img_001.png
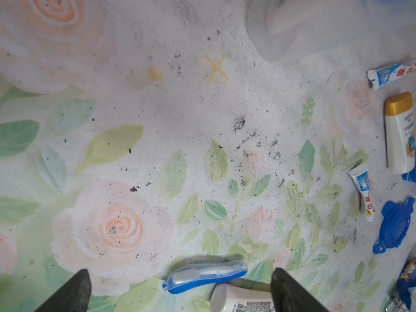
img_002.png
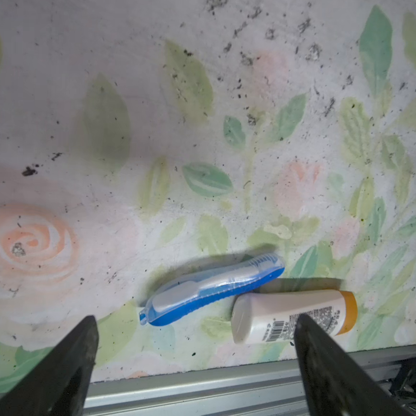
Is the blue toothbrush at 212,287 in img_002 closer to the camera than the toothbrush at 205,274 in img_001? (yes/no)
yes
